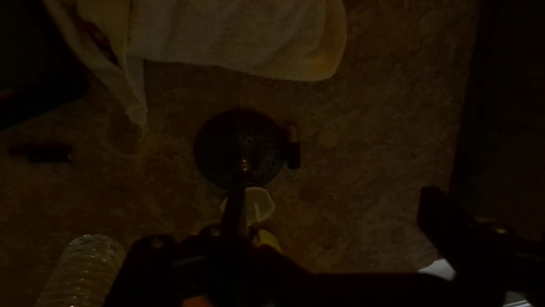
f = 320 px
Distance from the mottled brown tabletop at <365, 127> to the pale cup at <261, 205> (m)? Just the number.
0.155
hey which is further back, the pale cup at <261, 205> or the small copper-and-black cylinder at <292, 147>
small copper-and-black cylinder
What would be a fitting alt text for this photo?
A dimly lit view from above of a mottled brown surface with scattered household items and dark gripper parts at the bottom.
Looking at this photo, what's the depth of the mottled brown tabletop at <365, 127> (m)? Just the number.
0.344
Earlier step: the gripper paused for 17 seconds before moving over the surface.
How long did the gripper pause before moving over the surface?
17 seconds
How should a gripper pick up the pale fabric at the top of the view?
Pinch a loose fold or edge of it and lift slowly so it doesn't drag other things along.
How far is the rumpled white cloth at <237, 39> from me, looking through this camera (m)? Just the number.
0.256
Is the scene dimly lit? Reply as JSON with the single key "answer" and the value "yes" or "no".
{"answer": "yes"}
